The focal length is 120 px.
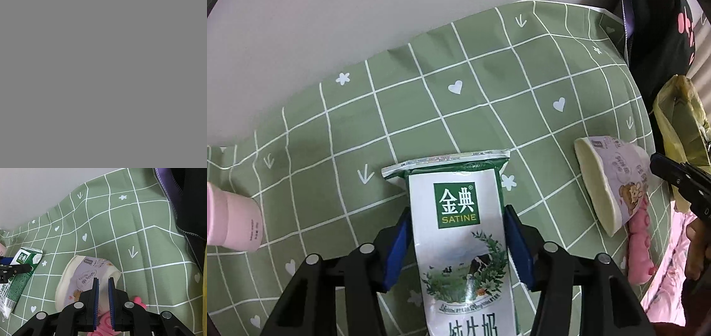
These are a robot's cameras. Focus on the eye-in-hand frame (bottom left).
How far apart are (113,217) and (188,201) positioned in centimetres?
11.4

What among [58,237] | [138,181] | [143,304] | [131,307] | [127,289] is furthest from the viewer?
[58,237]

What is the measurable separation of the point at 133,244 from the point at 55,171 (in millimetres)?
233

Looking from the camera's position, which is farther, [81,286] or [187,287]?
[81,286]

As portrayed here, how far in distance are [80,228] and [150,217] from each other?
0.136 meters

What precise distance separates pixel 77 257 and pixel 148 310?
0.423ft

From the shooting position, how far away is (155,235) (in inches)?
5.54

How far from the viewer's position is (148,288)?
0.456ft

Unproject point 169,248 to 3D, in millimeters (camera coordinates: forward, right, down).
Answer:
(132, 80, -5)

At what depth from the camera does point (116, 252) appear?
175mm

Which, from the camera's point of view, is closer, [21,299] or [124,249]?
[124,249]

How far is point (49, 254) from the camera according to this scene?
0.244m

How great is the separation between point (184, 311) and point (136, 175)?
226mm

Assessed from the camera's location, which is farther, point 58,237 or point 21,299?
point 58,237

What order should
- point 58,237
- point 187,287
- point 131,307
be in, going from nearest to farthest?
point 131,307, point 187,287, point 58,237

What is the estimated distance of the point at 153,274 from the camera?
0.444 feet

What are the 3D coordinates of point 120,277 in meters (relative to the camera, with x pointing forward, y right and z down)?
(0.168, 0.023, 0.036)

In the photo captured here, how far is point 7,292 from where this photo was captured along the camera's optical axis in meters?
0.180

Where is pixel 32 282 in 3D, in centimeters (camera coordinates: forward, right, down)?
(21.3, -14.4, 6.3)

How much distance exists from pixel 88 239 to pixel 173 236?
142 mm

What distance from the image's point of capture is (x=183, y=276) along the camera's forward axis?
0.120 meters

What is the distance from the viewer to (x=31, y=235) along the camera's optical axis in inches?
12.11

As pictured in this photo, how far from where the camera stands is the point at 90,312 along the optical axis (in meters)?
0.075
